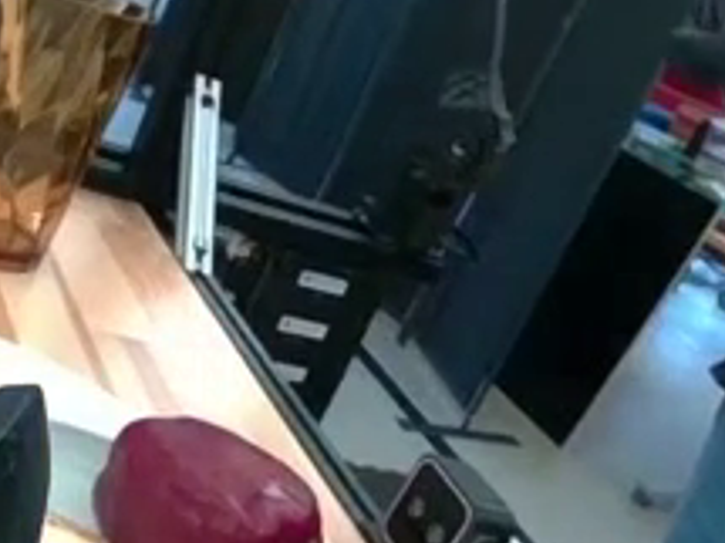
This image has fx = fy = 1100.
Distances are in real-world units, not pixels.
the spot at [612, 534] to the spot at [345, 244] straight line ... 2.31m.
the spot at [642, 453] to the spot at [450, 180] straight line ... 2.79m.
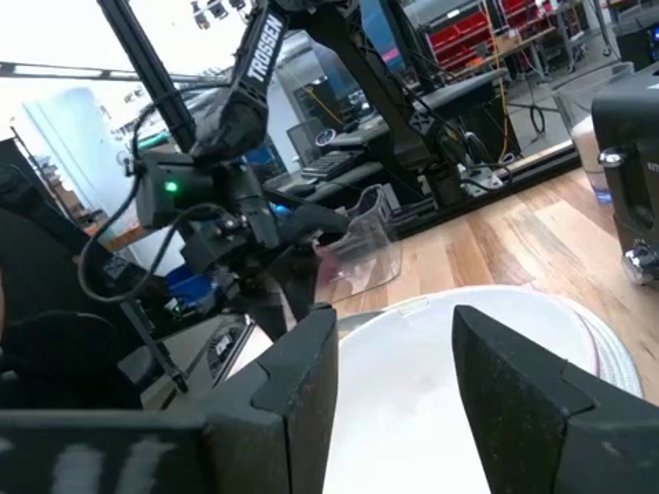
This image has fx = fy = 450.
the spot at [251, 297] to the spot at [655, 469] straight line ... 0.42m.
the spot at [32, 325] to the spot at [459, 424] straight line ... 1.37m.
